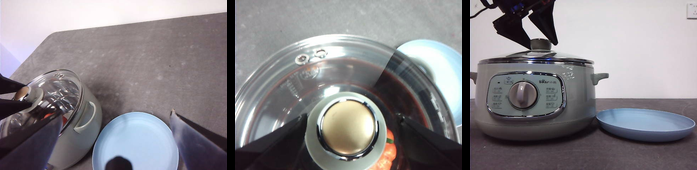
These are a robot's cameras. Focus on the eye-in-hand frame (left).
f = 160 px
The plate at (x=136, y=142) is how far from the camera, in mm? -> roughly 400 mm
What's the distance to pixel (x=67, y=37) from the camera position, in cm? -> roughly 92.5 cm
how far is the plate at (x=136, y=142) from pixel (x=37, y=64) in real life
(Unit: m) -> roughly 0.682 m
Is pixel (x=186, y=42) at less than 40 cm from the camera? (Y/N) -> N
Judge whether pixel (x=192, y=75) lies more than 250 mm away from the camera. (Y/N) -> Y
